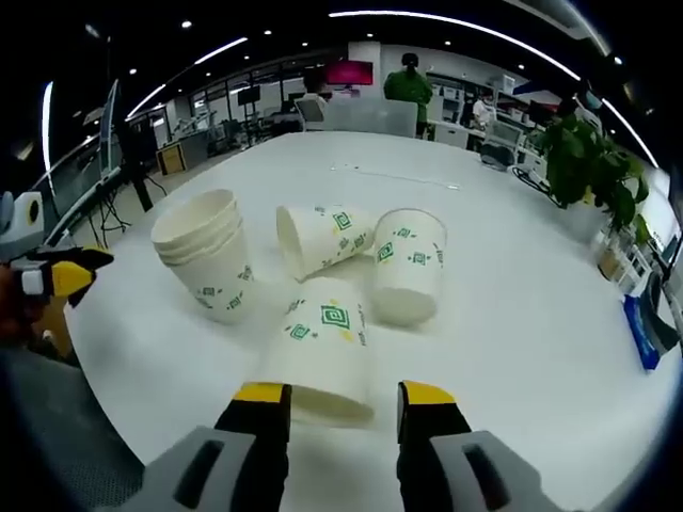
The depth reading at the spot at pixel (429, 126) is 79.5 inches.
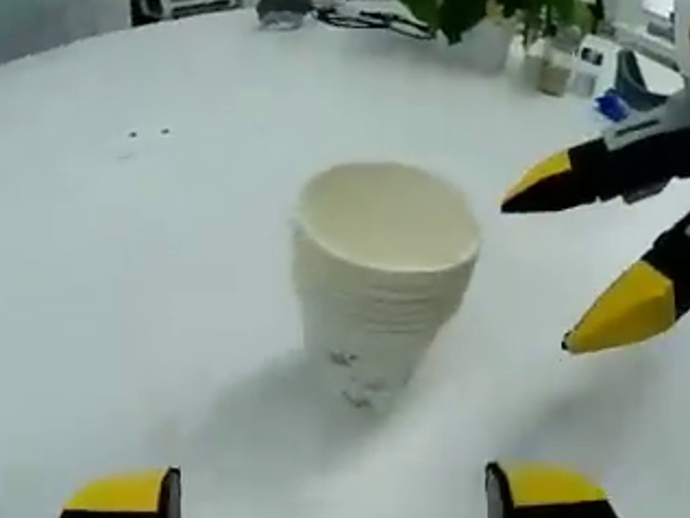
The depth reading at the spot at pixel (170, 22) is 35.8 inches.
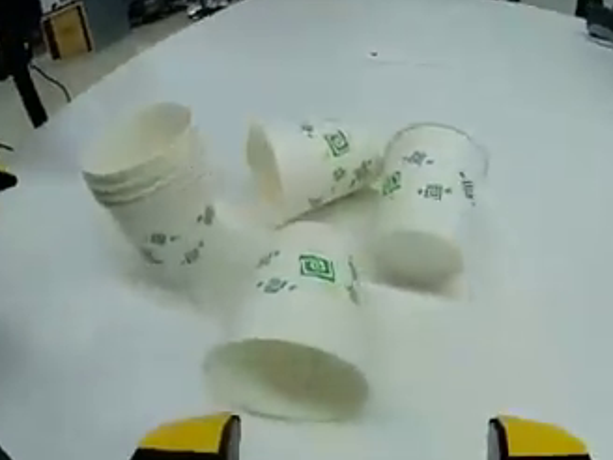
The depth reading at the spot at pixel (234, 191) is 12.9 inches.
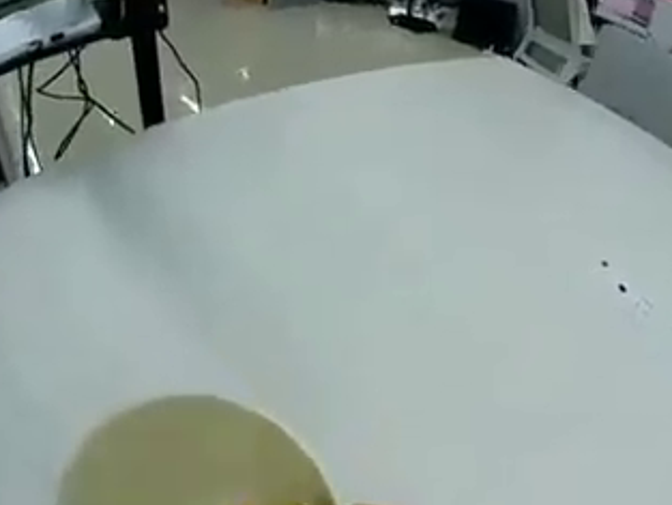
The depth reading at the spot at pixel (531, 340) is 12.7 inches.
